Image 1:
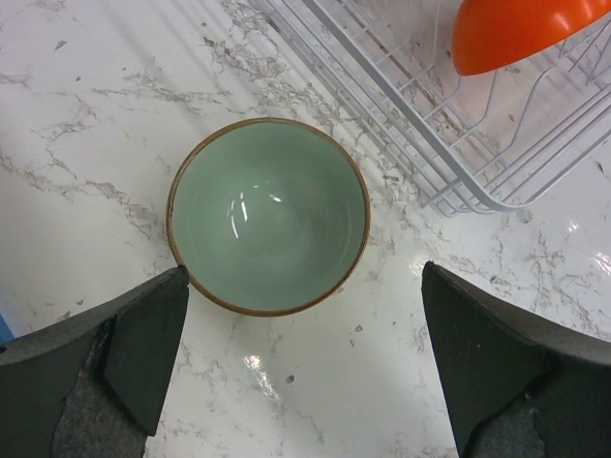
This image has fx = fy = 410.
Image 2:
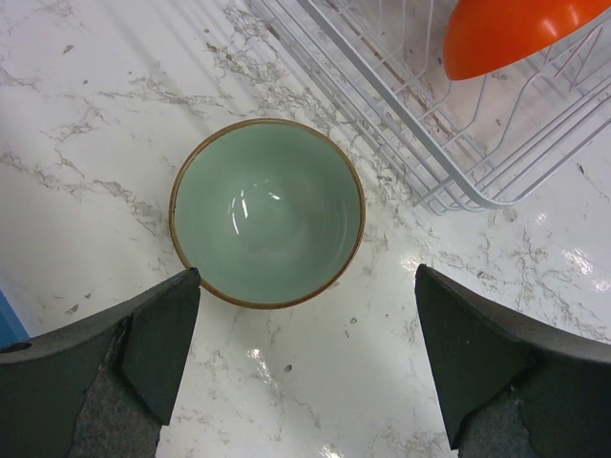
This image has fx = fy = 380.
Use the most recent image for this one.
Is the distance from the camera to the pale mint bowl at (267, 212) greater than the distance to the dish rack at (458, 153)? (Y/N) N
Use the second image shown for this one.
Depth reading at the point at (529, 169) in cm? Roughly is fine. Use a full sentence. The point at (529, 169) lies at roughly 33 centimeters from the camera.
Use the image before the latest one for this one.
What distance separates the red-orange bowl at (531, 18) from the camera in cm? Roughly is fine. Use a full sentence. Measured from the camera, the red-orange bowl at (531, 18) is 23 centimeters away.
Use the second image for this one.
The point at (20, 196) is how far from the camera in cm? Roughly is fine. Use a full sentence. The estimated depth of the point at (20, 196) from the camera is 31 centimeters.
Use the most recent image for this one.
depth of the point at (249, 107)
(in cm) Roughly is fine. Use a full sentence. The point at (249, 107) sits 33 centimeters from the camera.
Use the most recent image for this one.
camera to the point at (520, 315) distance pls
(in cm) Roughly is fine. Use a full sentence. From where the picture was taken, the point at (520, 315) is about 9 centimeters away.
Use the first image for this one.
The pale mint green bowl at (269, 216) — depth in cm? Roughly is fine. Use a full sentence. The camera's distance to the pale mint green bowl at (269, 216) comes out to 29 centimeters.
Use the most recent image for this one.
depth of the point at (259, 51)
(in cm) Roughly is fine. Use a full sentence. Along the camera's viewing axis, the point at (259, 51) is 34 centimeters out.
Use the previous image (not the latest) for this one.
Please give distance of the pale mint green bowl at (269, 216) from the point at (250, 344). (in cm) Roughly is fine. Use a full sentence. In the real scene, the pale mint green bowl at (269, 216) and the point at (250, 344) are separated by 10 centimeters, point to point.
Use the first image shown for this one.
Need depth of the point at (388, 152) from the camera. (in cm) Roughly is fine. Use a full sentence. The z-distance from the camera to the point at (388, 152) is 33 centimeters.
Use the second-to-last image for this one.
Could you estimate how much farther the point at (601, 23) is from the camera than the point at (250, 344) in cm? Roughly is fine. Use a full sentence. The distance from the camera to the point at (601, 23) exceeds that to the point at (250, 344) by 6 centimeters.
